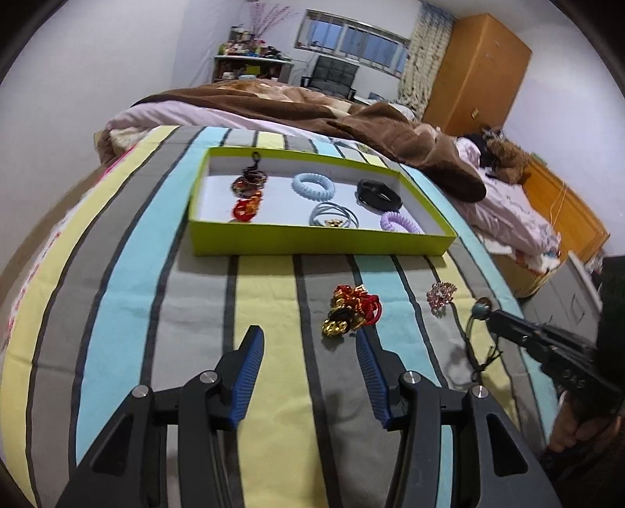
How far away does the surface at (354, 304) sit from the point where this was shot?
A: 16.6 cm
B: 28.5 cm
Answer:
A
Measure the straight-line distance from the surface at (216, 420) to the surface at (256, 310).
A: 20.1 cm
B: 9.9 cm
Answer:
B
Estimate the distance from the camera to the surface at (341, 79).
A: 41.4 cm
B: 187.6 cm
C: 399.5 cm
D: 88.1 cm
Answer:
B
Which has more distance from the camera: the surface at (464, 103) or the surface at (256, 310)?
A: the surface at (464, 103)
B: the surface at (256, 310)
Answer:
A
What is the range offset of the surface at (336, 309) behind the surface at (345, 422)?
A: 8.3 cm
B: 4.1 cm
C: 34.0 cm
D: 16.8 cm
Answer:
B
